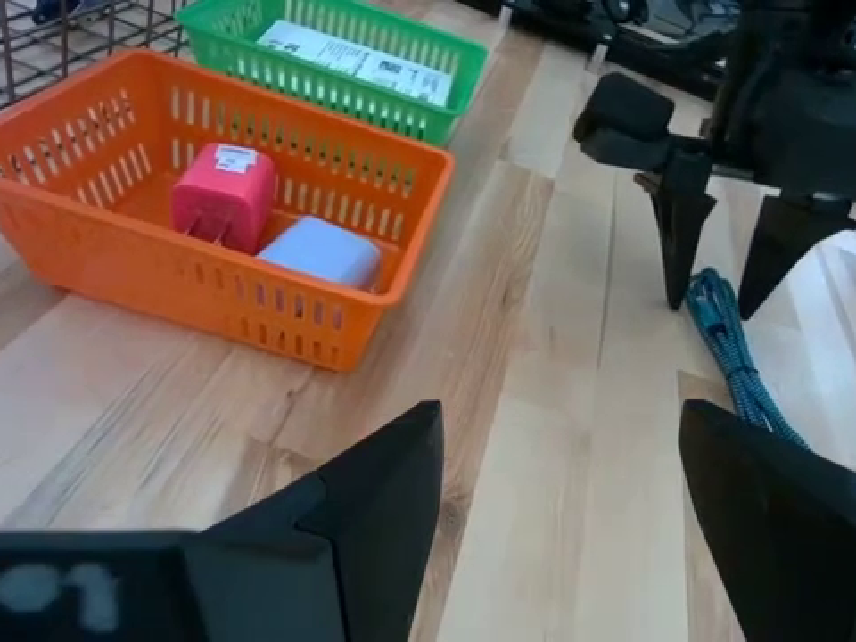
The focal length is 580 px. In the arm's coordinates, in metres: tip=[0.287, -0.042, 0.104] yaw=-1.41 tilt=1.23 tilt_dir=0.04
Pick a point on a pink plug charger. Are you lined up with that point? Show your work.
Pink plug charger: at (223, 188)
Where the gripper would land if lowered straight down: below the image
Gap right in the image: about -0.117 m
Gap up in the image: about 0.149 m
Image right, in the arm's axes = (cos(yaw), sin(yaw)) = (cos(-1.41), sin(-1.41)) = (0.160, -0.987)
Image up, in the arm's axes = (-sin(yaw), cos(yaw)) = (0.987, 0.160)
Move = gap right * image right + gap up * image up = -0.117 * (0.160, -0.987) + 0.149 * (0.987, 0.160) = (0.128, 0.139) m
Target = tip + move = (0.287, -0.042) + (0.128, 0.139) = (0.415, 0.097) m
Length of the move = sqrt(0.128^2 + 0.139^2) = 0.189 m
Lined up (within 0.02 m)? 0.189 >= 0.02, so no
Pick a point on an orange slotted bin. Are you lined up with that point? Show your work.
Orange slotted bin: at (70, 166)
Where the gripper would land if lowered straight down: below the image
Gap right in the image: about -0.174 m
Gap up in the image: about 0.145 m
Image right, in the arm's axes = (cos(yaw), sin(yaw)) = (cos(-1.41), sin(-1.41)) = (0.160, -0.987)
Image up, in the arm's axes = (-sin(yaw), cos(yaw)) = (0.987, 0.160)
Move = gap right * image right + gap up * image up = -0.174 * (0.160, -0.987) + 0.145 * (0.987, 0.160) = (0.115, 0.195) m
Target = tip + move = (0.287, -0.042) + (0.115, 0.195) = (0.402, 0.153) m
Length of the move = sqrt(0.115^2 + 0.195^2) = 0.226 m
Lined up (within 0.02 m)? 0.226 >= 0.02, so no
